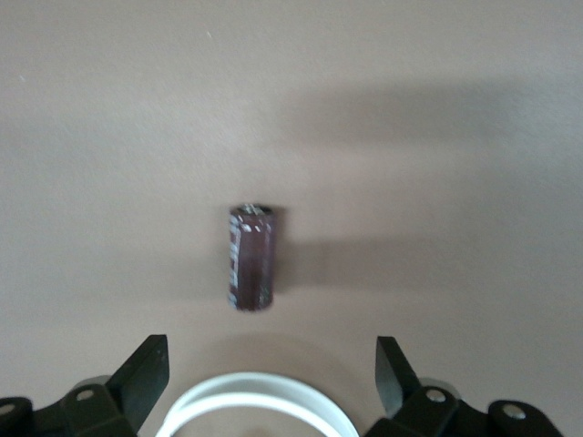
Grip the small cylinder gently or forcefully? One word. Gently
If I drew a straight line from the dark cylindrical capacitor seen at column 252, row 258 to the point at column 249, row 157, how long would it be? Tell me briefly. Just about 6.3 cm.
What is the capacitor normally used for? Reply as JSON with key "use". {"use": "storing electrical charge in a circuit"}
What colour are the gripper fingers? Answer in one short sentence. The gripper fingers are black.
